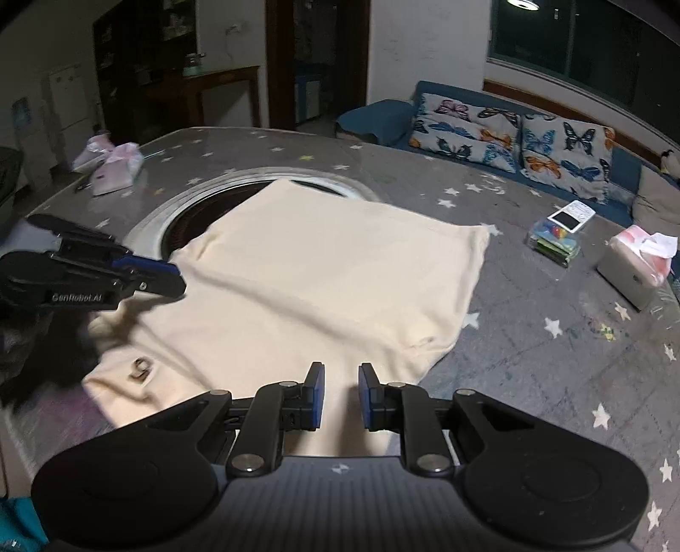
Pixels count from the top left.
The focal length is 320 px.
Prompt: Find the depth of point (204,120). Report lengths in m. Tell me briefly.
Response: Point (204,120) has a depth from the camera of 2.537 meters.

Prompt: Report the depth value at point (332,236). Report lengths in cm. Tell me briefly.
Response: The depth of point (332,236) is 32.3 centimeters.

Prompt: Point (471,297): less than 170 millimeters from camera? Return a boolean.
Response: false

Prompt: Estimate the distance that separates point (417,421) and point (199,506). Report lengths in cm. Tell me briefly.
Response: In the real scene, point (417,421) and point (199,506) are separated by 5.5 centimeters, point to point.

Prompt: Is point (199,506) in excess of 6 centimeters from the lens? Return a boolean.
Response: false

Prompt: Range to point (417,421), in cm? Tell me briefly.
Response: The range from the camera to point (417,421) is 7.4 centimeters.

